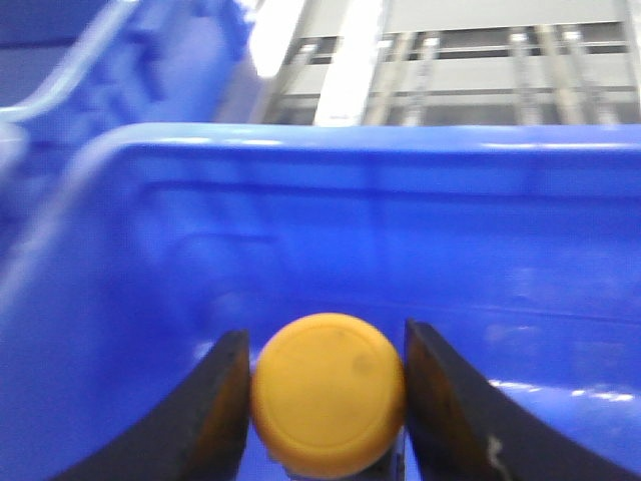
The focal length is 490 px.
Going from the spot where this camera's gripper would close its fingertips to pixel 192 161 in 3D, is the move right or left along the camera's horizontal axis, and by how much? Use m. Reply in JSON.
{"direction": "left", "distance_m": 0.067}

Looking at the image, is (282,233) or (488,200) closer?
(488,200)

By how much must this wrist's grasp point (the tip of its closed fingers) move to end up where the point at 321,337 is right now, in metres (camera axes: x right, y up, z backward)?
(-0.002, 0.005, -0.007)

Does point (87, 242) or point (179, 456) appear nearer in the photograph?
point (179, 456)

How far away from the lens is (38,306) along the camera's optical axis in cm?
21.6

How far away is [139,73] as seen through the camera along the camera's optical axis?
0.369m

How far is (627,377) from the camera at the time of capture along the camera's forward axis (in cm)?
29.3

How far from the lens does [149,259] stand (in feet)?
0.951

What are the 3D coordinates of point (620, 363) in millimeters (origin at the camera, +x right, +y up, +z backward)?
(181, -80, -298)

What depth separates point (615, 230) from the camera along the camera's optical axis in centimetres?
23.5

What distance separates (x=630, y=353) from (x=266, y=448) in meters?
0.275

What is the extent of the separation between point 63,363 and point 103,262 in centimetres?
5.1

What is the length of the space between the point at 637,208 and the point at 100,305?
25.9cm

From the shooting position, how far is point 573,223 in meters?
0.236

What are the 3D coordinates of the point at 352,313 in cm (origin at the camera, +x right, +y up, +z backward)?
(2.4, -5.9, -34.6)

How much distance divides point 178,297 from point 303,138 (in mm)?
153

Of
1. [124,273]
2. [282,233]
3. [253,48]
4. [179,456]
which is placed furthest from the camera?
[253,48]

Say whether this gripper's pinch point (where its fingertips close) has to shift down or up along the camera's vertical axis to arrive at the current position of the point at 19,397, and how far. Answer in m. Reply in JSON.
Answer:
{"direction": "down", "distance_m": 0.039}

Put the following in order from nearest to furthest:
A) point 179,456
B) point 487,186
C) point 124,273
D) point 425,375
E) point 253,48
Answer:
point 179,456
point 425,375
point 487,186
point 124,273
point 253,48

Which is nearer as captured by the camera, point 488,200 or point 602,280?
point 488,200

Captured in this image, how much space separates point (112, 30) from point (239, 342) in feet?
0.993

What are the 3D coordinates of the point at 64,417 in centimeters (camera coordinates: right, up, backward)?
(-11.9, -8.8, -23.3)

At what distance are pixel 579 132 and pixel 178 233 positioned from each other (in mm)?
222

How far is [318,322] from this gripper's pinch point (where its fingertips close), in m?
0.013

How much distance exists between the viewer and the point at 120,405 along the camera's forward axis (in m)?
0.272

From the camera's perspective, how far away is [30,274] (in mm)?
215

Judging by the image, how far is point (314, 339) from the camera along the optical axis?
12.4 centimetres
